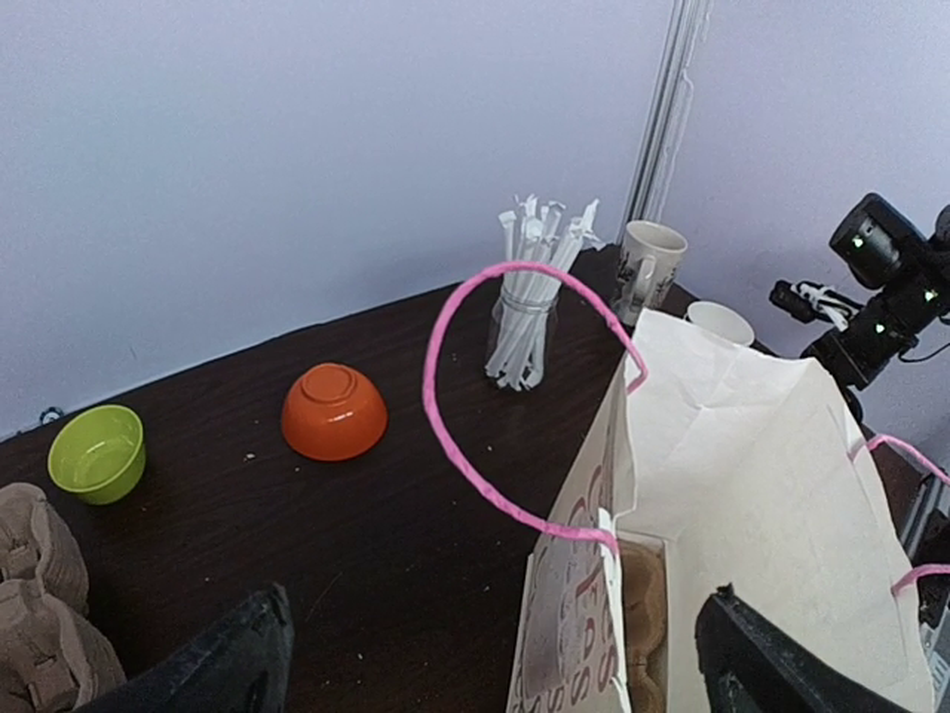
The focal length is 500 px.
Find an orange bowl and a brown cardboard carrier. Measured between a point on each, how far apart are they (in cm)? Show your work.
Orange bowl: at (334, 413), depth ≈ 47.3 cm
Brown cardboard carrier: at (646, 624), depth ≈ 34.5 cm
Offset in the image plane ≈ 31.7 cm
Depth offset = 47.3 - 34.5 = 12.8 cm
Total distance = √(offset in the image plane² + depth offset²) = √(31.7² + 12.8²) = 34.2 cm
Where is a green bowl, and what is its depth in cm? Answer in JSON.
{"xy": [97, 450], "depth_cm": 41.8}
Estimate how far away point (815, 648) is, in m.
0.177
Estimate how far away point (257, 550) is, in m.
0.395
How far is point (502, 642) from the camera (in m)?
0.365
